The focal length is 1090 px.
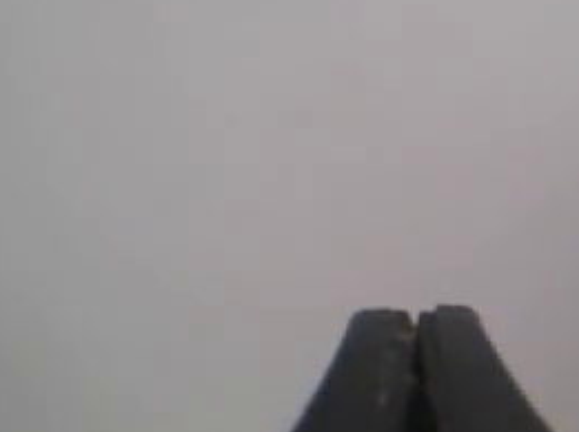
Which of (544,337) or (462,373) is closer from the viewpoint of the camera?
(462,373)

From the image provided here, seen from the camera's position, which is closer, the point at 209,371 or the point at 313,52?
the point at 313,52

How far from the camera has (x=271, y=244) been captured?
658mm

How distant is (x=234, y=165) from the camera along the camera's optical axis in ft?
2.110

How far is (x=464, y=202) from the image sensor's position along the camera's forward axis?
2.163ft

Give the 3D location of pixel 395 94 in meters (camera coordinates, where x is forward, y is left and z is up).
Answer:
(0.637, -0.062, 0.071)

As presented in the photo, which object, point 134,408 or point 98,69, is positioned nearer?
point 98,69

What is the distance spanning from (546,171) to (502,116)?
0.045 m

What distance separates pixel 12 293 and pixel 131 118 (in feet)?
0.401

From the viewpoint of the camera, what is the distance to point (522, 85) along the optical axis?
63.9 centimetres

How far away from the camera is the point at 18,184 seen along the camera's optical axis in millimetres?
643

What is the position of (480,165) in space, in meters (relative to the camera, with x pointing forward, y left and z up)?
(0.653, -0.115, 0.030)

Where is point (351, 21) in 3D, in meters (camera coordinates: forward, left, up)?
(0.622, -0.035, 0.112)

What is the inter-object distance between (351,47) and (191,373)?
216mm

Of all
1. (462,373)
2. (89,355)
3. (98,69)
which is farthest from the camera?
(89,355)

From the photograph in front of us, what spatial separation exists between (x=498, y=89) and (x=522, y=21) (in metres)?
0.044

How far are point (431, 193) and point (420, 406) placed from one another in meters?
0.565

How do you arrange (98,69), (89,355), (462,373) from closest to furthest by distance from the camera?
(462,373) < (98,69) < (89,355)

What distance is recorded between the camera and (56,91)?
627 millimetres

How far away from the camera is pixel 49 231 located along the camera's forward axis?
2.136 feet

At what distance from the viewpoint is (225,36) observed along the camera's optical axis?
62.2cm

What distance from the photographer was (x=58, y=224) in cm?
65.0

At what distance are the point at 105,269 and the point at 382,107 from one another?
0.186 m
